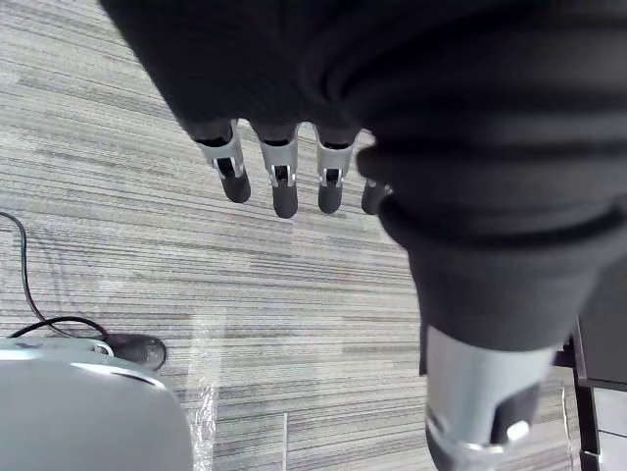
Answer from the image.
Seen from the camera, the spot at 21,37 lies at a depth of 494 millimetres.
The camera depth at the spot at 357,371 is 679 millimetres.
From the lens, the spot at 103,176 is about 518 millimetres away.
From the viewpoint of this photo, the spot at 458,260 is 67 millimetres away.
The direct distance between the spot at 21,37 and the spot at 321,270 works out to 686 millimetres.
From the spot at 103,176 to the spot at 44,144 it is 96 millimetres.
Measured from the camera, the spot at 321,270 is 674 millimetres away.
